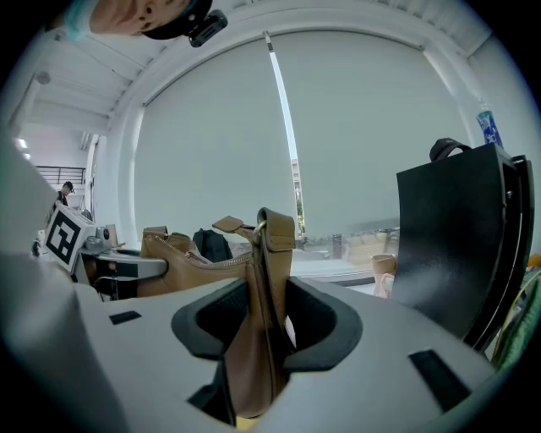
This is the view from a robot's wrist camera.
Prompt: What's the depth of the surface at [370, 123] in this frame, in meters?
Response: Approx. 0.531 m

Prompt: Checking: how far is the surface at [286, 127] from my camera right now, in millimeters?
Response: Approx. 657 mm

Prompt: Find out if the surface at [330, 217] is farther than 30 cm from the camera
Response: Yep

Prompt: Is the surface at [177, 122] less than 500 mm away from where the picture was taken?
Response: Nope

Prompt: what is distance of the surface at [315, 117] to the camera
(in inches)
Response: Approx. 23.8 in

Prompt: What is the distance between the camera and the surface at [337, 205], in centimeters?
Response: Approx. 62.2 cm

